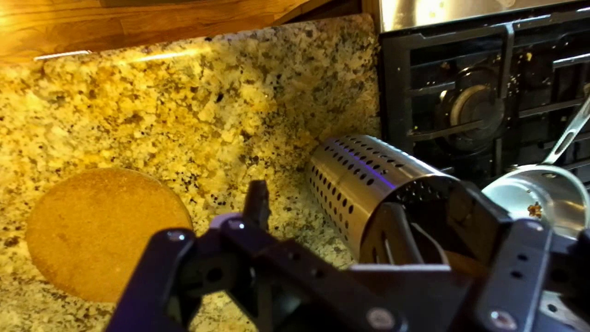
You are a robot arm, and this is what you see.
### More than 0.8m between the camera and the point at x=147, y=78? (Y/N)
N

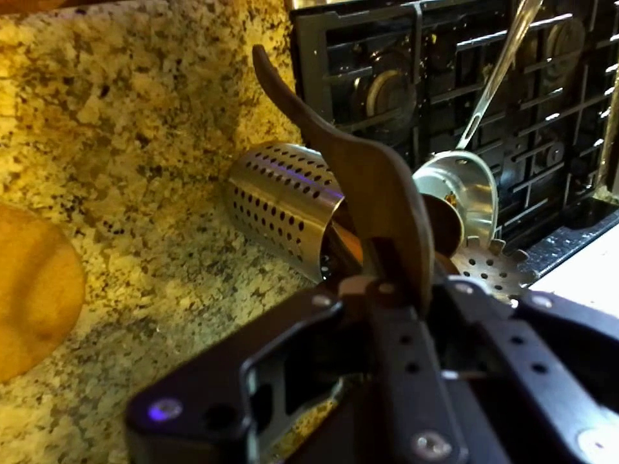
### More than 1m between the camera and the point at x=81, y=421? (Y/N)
N

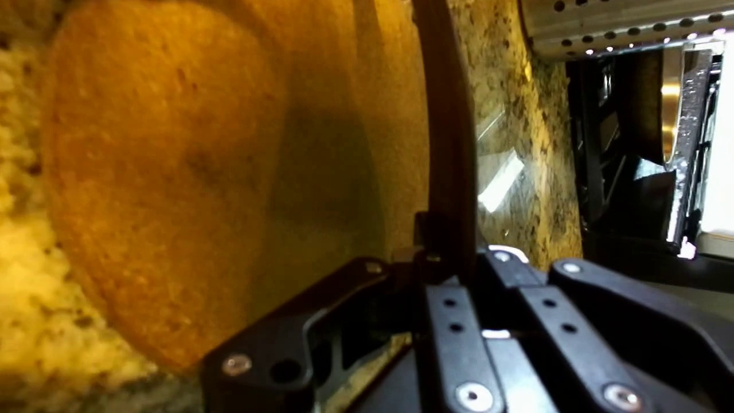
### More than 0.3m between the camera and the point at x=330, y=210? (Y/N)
N

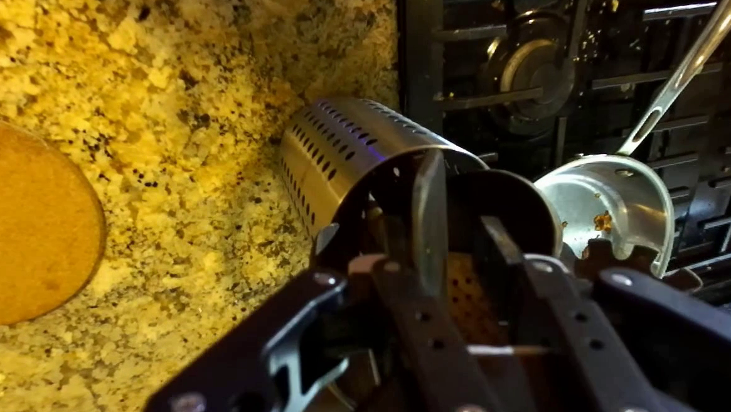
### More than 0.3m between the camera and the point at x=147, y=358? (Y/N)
Y

